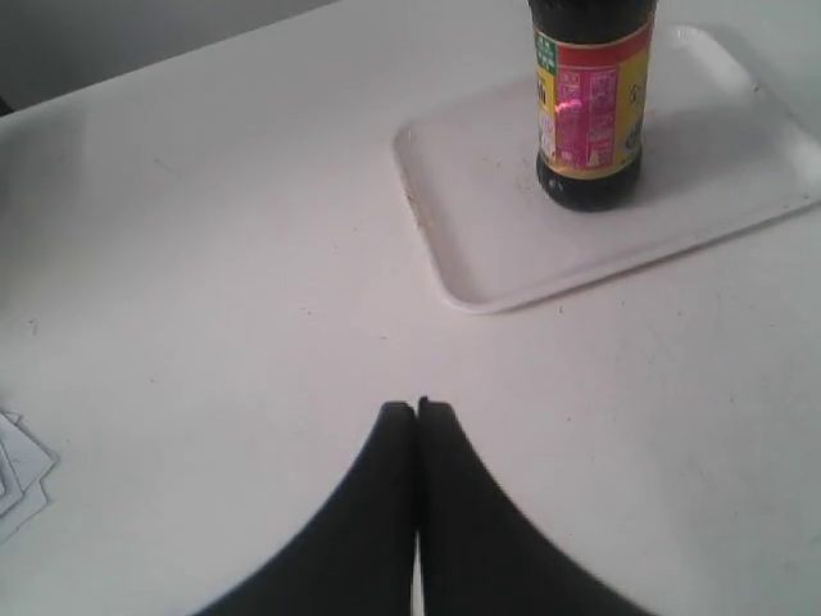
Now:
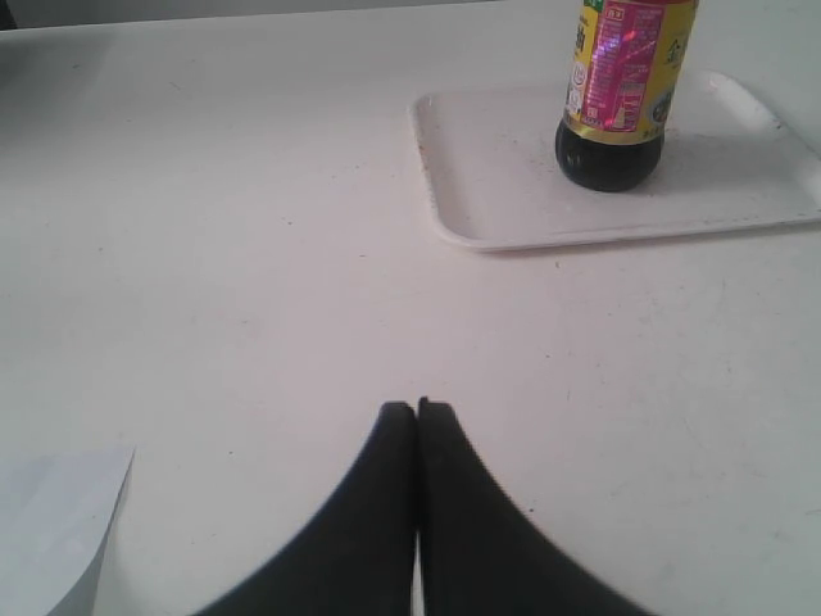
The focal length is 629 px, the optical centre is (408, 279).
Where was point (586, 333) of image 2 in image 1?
[598, 387]
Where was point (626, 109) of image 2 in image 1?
[599, 151]
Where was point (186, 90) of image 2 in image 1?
[173, 166]
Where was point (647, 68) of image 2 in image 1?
[611, 116]
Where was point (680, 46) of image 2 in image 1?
[640, 87]
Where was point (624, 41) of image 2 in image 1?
[584, 100]
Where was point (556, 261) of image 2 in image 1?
[559, 307]
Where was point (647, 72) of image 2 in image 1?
[612, 119]
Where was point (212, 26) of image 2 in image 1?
[173, 72]
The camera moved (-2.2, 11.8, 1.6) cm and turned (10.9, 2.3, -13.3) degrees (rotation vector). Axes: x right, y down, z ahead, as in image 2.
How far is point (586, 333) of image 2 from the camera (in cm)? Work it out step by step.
Match in image 1: (598, 387)
Lens distortion: small
Corrected for the turn = (598, 387) rotated by (-10.9, -2.3, 13.3) degrees = (536, 554)
Parallax in y = 554 - 333 = 221 px
Pixels from centre = 554 - 279 = 275 px
Depth = (focal length * move down - pixels from centre * move ahead) / parallax = (629 * 11.8 - 275 * 1.6) / 221 = (7422.2 - 440) / 221 = 6982.2 / 221 = 31.6 cm
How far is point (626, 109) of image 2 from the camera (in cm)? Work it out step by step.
Match in image 1: (599, 151)
Lens distortion: small
Corrected for the turn = (599, 151) rotated by (-10.9, -2.3, 13.3) degrees = (579, 315)
Parallax in y = 315 - 109 = 206 px
Pixels from centre = 315 - 279 = 36 px
Depth = (focal length * move down - pixels from centre * move ahead) / parallax = (629 * 11.8 - 36 * 1.6) / 206 = (7422.2 - 57.6) / 206 = 7364.6 / 206 = 35.8 cm
